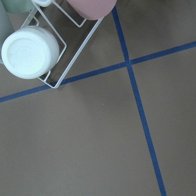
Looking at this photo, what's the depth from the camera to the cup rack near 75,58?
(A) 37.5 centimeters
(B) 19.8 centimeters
A
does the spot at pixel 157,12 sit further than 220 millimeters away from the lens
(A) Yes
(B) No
A
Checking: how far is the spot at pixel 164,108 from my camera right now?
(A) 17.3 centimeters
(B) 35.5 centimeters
B
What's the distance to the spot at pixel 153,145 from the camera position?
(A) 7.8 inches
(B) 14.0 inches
B
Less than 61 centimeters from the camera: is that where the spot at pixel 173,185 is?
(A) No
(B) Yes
B
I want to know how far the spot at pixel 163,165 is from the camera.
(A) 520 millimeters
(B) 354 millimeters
B
